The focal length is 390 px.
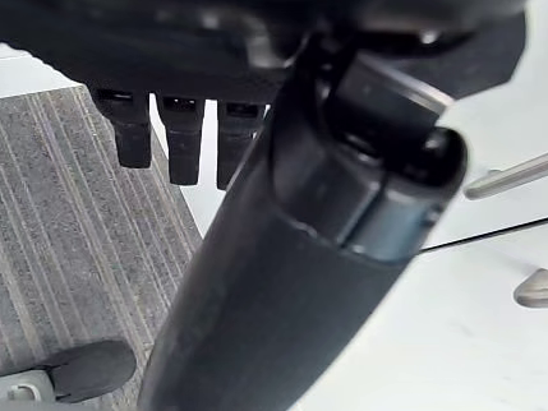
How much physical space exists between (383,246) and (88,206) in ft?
2.079

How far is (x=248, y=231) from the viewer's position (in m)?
0.060

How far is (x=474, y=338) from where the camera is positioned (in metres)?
0.249

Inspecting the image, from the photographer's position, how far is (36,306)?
21.66 inches

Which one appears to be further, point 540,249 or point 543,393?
point 543,393

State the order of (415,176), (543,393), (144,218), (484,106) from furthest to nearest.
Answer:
(144,218)
(543,393)
(484,106)
(415,176)

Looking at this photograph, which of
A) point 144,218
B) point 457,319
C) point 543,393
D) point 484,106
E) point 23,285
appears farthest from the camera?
point 144,218

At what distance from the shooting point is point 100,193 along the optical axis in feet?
2.029

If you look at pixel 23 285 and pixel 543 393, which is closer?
pixel 543 393

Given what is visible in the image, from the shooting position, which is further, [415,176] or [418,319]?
[418,319]

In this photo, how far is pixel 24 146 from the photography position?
58.8cm

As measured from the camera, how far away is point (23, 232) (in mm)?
562

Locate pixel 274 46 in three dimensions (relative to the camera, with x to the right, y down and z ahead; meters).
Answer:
(0.000, -0.024, 0.058)

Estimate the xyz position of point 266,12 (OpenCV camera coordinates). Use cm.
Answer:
(-0.1, -2.6, 5.1)

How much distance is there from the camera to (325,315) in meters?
0.062

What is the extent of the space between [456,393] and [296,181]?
28.9 centimetres

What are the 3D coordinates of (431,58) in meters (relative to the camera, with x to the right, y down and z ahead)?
(0.020, -0.019, 0.052)

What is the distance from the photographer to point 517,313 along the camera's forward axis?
0.717ft

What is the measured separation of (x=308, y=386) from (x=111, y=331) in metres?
0.592

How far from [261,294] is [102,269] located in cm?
60.2

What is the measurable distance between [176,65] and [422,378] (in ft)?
1.029

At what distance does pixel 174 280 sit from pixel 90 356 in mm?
162

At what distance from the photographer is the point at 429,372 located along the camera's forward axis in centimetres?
29.5
